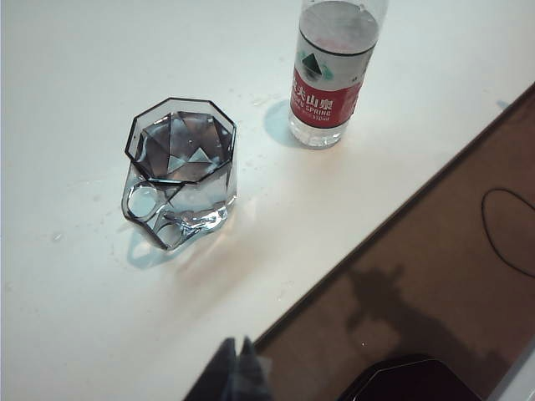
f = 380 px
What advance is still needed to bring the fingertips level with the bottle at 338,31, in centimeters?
25.3
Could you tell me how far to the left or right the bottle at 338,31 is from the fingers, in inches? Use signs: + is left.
-2.2
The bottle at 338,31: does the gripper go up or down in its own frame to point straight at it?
up
